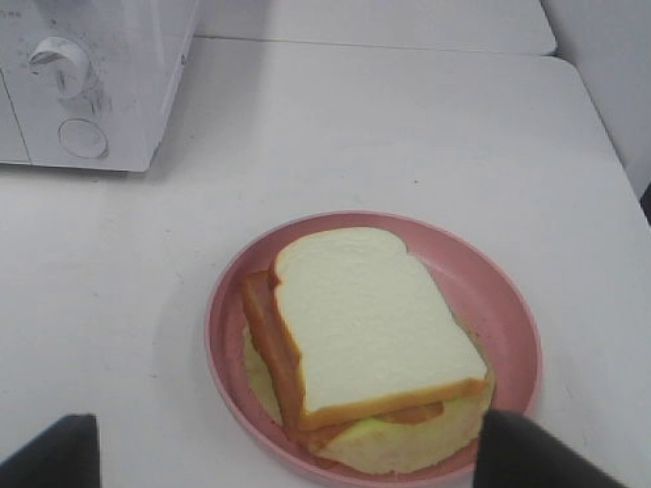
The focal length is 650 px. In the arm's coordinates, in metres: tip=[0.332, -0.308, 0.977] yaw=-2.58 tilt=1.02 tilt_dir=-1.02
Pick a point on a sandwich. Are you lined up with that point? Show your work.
Sandwich: pixel (373, 329)
Where the gripper would land if lowered straight down: below the picture
Error right in the picture ≈ 0.060 m
Error up in the picture ≈ 0.164 m
Picture right, in the arm's axes = (cos(yaw), sin(yaw)) = (cos(-2.58), sin(-2.58)) = (-0.846, -0.533)
Picture up, in the arm's axes = (-sin(yaw), cos(yaw)) = (0.533, -0.846)
Move = error right × picture right + error up × picture up = 0.060 × (-0.846, -0.533) + 0.164 × (0.533, -0.846) = (0.037, -0.171) m
New position = tip + move = (0.332, -0.308) + (0.037, -0.171) = (0.369, -0.479) m
Distance to move = √(0.037² + (-0.171)²) = 0.175 m
Lined up (within 0.02 m)? 0.175 ≥ 0.02, so no
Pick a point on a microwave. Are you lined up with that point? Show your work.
Microwave: pixel (66, 79)
Where the gripper would land if lowered straight down: below the picture
Error right in the picture ≈ -0.139 m
Error up in the picture ≈ 0.331 m
Picture right, in the arm's axes = (cos(yaw), sin(yaw)) = (cos(-2.58), sin(-2.58)) = (-0.846, -0.533)
Picture up, in the arm's axes = (-sin(yaw), cos(yaw)) = (0.533, -0.846)
Move = error right × picture right + error up × picture up = -0.139 × (-0.846, -0.533) + 0.331 × (0.533, -0.846) = (0.294, -0.206) m
New position = tip + move = (0.332, -0.308) + (0.294, -0.206) = (0.626, -0.514) m
Distance to move = √(0.294² + (-0.206)²) = 0.359 m
Lined up (within 0.02 m)? 0.359 ≥ 0.02, so no
